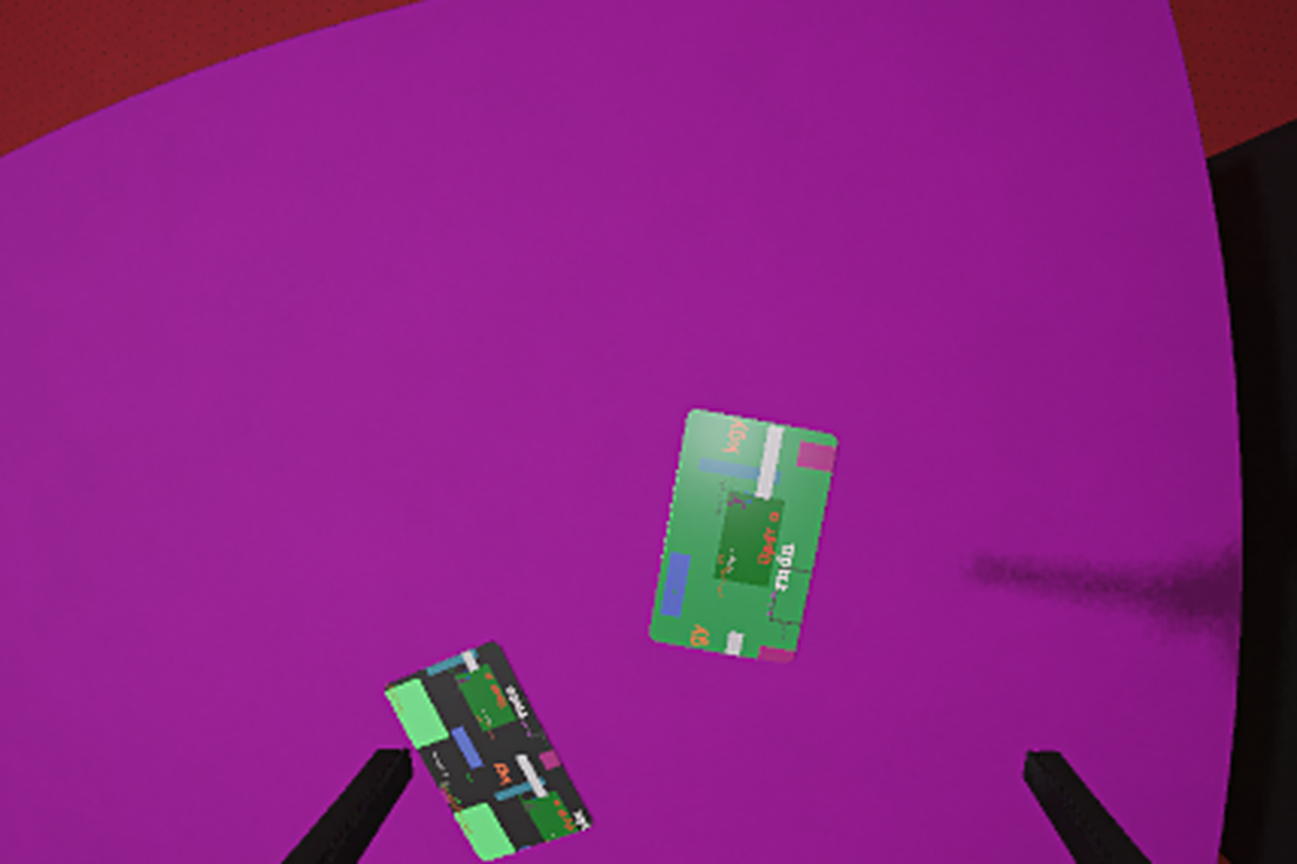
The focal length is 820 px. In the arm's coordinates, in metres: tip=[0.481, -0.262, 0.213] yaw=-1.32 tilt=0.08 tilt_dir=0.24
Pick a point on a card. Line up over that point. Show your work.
Card: pixel (740, 535)
Going straight down, the gripper lands at: (718, 552)
Error right in the image: about 0.008 m
Error up in the image: about 0.006 m
Image right, in the arm's axes = (cos(yaw), sin(yaw)) = (cos(-1.32), sin(-1.32)) = (0.248, -0.969)
Image up, in the arm's axes = (-sin(yaw), cos(yaw)) = (0.969, 0.248)
Move = error right * image right + error up * image up = 0.008 * (0.248, -0.969) + 0.006 * (0.969, 0.248) = (0.008, -0.006) m
Target = tip + move = (0.481, -0.262) + (0.008, -0.006) = (0.489, -0.268) m
Length of the move = sqrt(0.008^2 + (-0.006)^2) = 0.010 m
Lined up already (within 0.02 m)? 0.010 < 0.02, so yes
